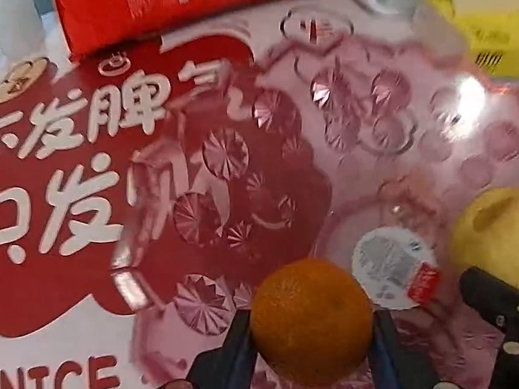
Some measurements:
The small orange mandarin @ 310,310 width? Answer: ~4cm
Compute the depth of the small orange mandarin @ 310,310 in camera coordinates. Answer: ~10cm
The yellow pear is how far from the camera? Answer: ~15cm
